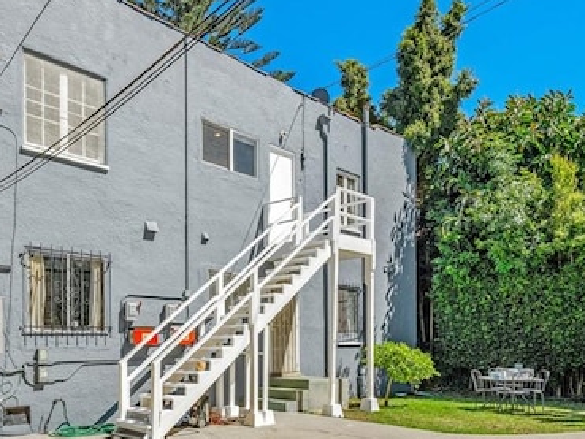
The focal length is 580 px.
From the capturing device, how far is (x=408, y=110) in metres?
20.4

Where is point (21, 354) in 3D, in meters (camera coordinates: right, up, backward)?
(-4.10, -2.04, -8.70)

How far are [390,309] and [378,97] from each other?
10.1 metres

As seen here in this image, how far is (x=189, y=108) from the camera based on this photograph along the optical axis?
11.7 m

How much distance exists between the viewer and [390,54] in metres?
20.8

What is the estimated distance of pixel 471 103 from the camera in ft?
67.4

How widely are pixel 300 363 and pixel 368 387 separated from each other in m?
1.94

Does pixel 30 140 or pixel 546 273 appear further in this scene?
pixel 546 273

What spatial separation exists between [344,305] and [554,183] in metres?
6.50

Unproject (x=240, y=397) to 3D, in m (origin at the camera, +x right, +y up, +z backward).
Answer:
(-1.11, -3.77, -12.16)

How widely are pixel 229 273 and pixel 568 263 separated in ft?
28.2

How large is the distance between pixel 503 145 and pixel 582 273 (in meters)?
4.26

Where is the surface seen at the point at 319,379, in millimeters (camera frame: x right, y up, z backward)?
(569, -3374, -12103)

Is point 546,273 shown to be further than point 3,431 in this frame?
Yes

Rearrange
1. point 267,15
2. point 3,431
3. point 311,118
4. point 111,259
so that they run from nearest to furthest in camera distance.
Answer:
1. point 3,431
2. point 111,259
3. point 311,118
4. point 267,15

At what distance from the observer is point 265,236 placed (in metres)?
13.3

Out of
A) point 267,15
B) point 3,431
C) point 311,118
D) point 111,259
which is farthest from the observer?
point 267,15

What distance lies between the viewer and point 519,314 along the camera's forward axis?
50.0 feet

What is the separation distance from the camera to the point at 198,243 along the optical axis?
11627 mm

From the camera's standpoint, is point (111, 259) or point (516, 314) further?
point (516, 314)

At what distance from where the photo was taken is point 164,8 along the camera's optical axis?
25.4 metres

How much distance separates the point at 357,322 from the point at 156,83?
8001 millimetres

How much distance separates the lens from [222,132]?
12604 millimetres
